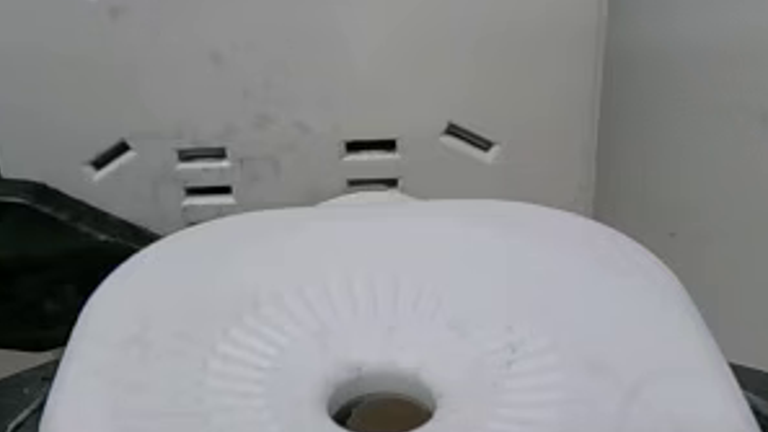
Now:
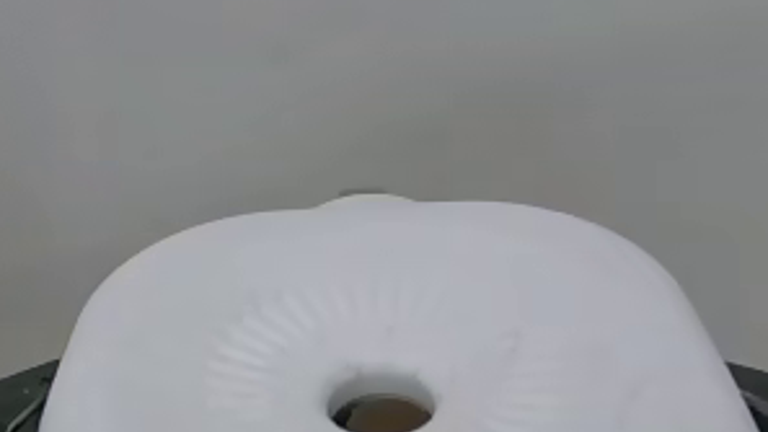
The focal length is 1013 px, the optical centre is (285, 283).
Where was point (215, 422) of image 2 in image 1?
moved
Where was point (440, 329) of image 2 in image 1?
moved
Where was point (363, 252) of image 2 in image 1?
moved
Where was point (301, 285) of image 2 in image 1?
moved
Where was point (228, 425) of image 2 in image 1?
moved
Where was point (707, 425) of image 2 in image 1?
on the gripper
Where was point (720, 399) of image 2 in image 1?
on the gripper
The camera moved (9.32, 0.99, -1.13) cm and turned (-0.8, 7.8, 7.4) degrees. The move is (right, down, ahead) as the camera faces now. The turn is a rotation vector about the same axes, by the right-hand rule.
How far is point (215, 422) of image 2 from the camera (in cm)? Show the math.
Same point in image 1: it moved, so can't triangulate
Depth ≈ 7.2 cm
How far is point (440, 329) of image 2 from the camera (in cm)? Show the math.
Same point in image 1: it moved, so can't triangulate
Depth ≈ 8.1 cm
